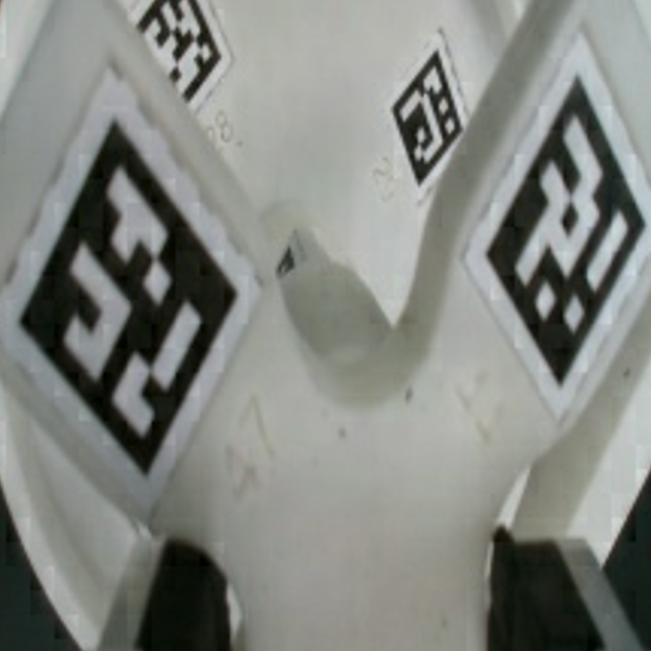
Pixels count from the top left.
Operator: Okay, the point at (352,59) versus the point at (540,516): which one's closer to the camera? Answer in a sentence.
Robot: Depth-wise, of the point at (352,59) and the point at (540,516), the nearer is the point at (352,59).
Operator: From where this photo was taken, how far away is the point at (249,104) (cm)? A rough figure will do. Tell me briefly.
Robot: The point at (249,104) is at a depth of 17 cm.
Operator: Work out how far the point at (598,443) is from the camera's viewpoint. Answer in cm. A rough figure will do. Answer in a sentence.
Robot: The point at (598,443) lies at roughly 19 cm from the camera.
